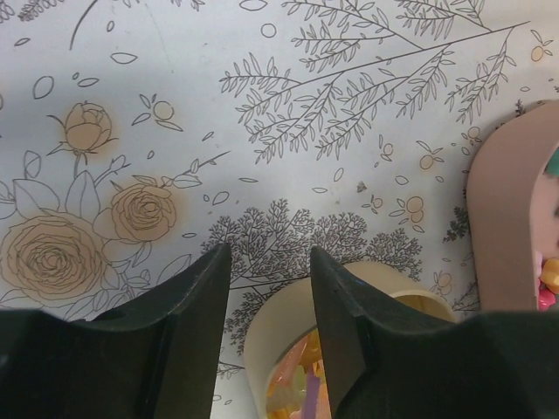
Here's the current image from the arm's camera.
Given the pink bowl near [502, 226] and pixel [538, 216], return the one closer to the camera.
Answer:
the pink bowl near [502, 226]
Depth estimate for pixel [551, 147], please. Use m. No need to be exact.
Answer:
0.15 m
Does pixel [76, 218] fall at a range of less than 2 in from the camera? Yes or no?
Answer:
no
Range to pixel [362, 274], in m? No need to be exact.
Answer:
0.17 m
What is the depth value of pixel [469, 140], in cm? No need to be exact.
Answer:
19 cm
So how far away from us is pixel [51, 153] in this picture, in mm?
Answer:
130 mm
